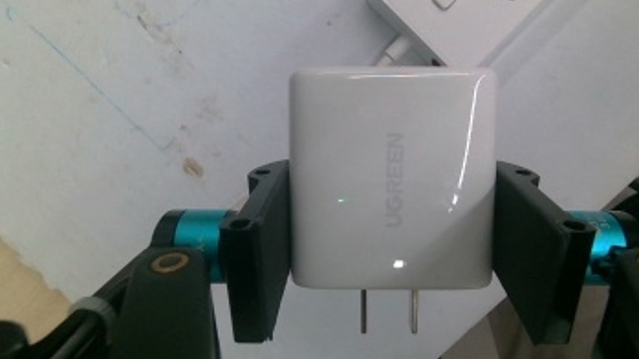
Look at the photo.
Prompt: To grasp the white UGREEN wall charger at 392,160, what opening width is needed? (Unit: meters)
Response: About 0.048 metres.

Prompt: Please give distance of the white UGREEN wall charger at 392,160 from the power strip at 460,8. (Unit: meters)
Response: About 0.182 metres.

Prompt: Compute the depth of the white UGREEN wall charger at 392,160 in camera coordinates. (Unit: meters)
Response: About 0.093 metres.

